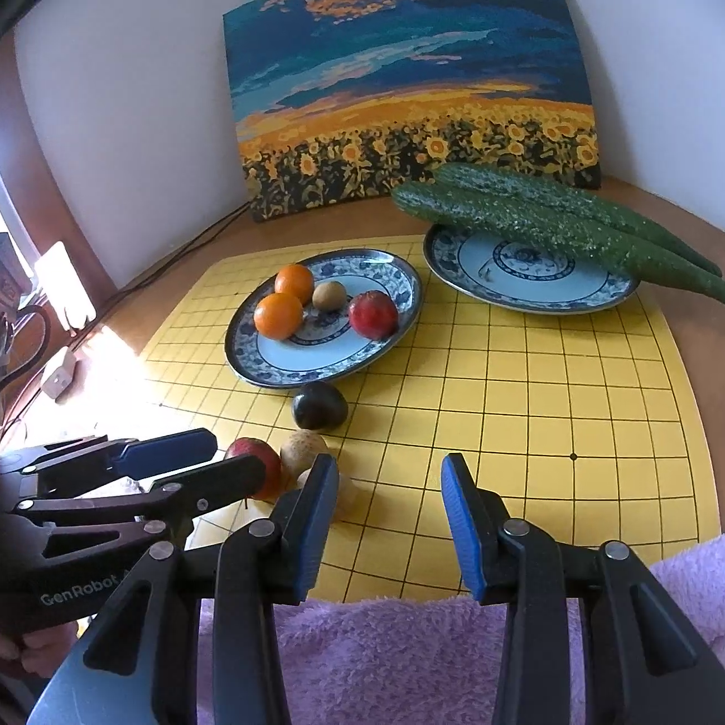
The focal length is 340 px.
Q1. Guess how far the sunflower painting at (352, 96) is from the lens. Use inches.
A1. The camera is 13.0 in from the sunflower painting at (352, 96).

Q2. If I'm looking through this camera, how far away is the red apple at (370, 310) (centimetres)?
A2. Roughly 19.7 cm from the viewpoint.

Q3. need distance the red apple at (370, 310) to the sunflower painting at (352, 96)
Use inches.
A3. Just about 13.7 in.

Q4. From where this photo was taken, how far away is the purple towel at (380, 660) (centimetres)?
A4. The camera is 8.8 cm from the purple towel at (380, 660).

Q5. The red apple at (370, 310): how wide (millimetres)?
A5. That'd be about 28 mm.

